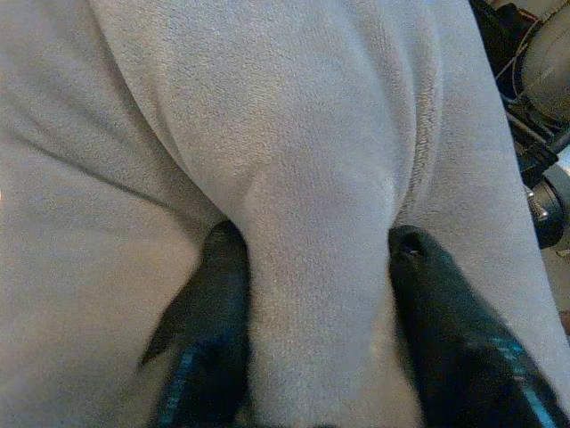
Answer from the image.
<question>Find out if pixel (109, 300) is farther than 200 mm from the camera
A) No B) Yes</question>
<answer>A)</answer>
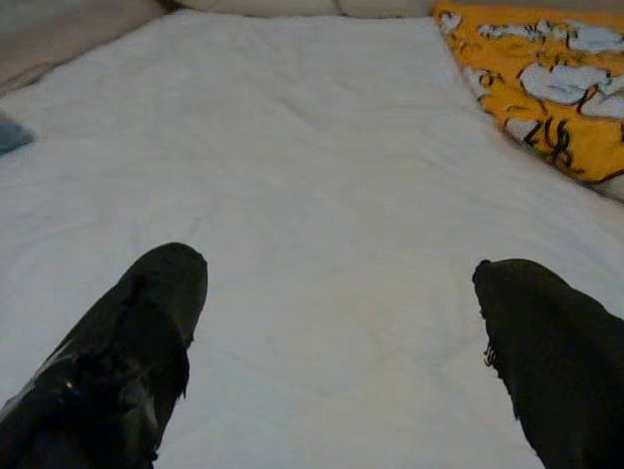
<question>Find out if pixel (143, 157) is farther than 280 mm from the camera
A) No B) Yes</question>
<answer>B)</answer>
